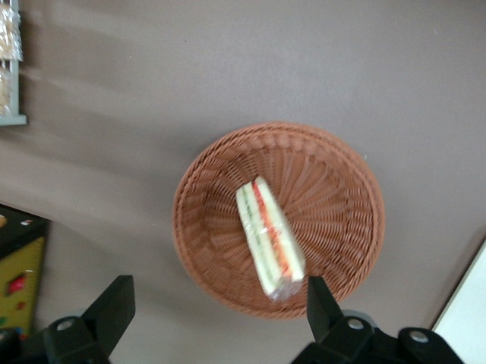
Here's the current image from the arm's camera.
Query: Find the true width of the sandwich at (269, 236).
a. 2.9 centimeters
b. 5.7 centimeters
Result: b. 5.7 centimeters
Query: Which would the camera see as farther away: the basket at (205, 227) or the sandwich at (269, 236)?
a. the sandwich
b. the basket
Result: b. the basket
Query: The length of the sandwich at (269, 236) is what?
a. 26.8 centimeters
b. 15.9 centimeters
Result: b. 15.9 centimeters
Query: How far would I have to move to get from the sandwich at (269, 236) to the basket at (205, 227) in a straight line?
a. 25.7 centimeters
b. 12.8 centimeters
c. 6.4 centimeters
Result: b. 12.8 centimeters
